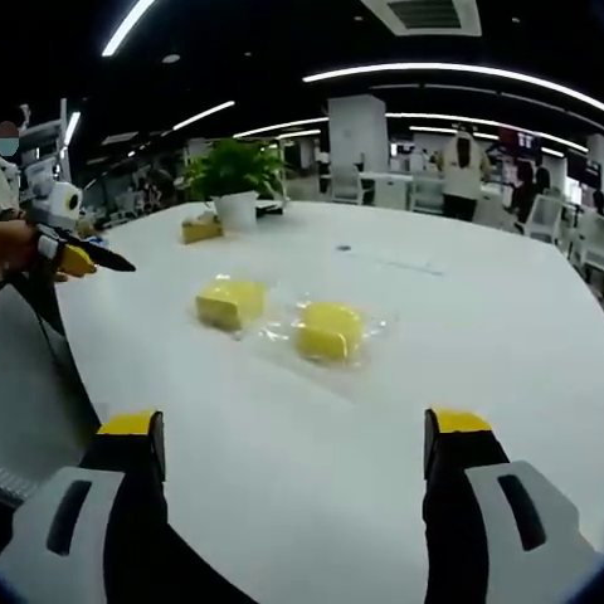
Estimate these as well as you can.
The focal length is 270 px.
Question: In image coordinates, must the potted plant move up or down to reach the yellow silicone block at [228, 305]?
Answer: Down

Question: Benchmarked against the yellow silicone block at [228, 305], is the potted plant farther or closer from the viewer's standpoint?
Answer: Farther

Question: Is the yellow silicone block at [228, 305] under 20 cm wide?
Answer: Yes

